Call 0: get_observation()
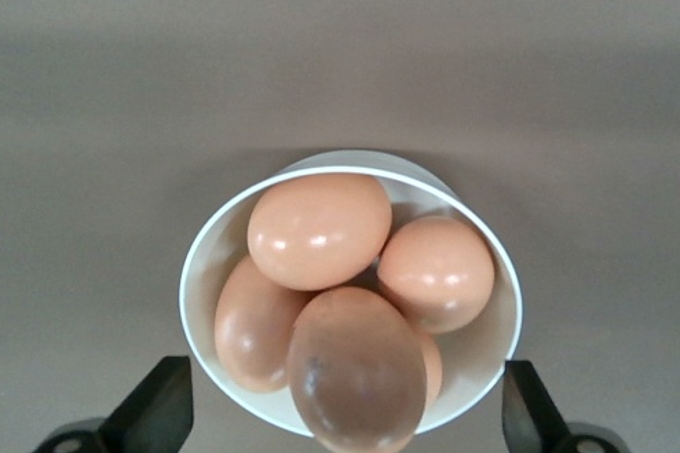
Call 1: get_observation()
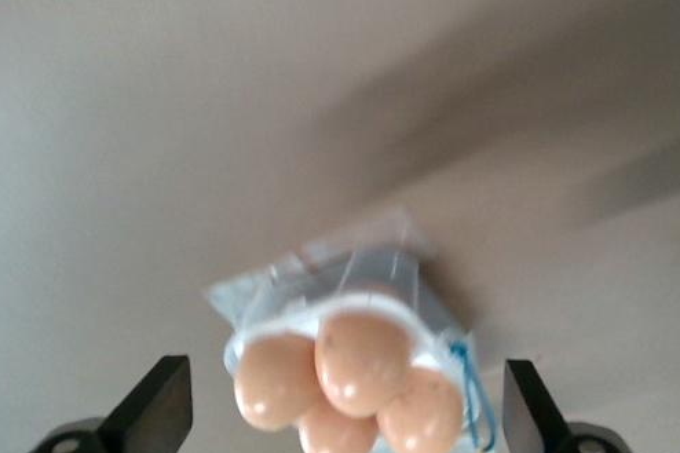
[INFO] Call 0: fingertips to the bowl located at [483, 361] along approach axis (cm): 3.2
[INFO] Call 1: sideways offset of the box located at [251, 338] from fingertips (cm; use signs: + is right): -5.1
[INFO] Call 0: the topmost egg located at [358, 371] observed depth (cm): 15.6
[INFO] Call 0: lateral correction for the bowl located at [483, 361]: right
